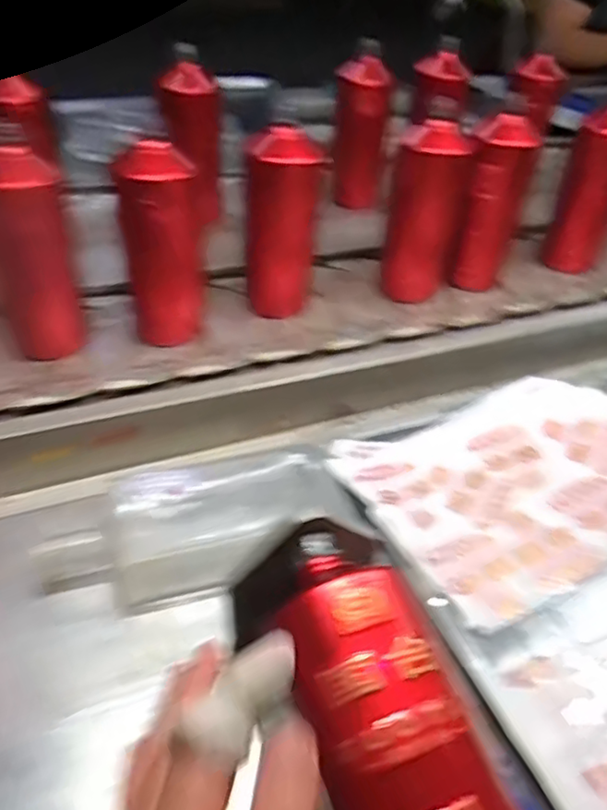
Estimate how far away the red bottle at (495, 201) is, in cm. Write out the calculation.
Edges: (510, 111), (480, 292)
Physical size ≈ 21.2 cm
Size in pixels = √((510 − 480)² + (292 − 111)²) = 183 px
Focal length ≈ 630 px
Distance from the camera = focal length × physical size / size in pixels = 630 × 21.2 / 183 = 73.0 cm
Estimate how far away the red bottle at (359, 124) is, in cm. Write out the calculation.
Edges: (366, 38), (359, 210)
Physical size ≈ 23.9 cm
Size in pixels = √((366 − 359)² + (210 − 38)²) = 172 px
Distance from the camera = focal length × physical size / size in pixels = 630 × 23.9 / 172 = 87.5 cm
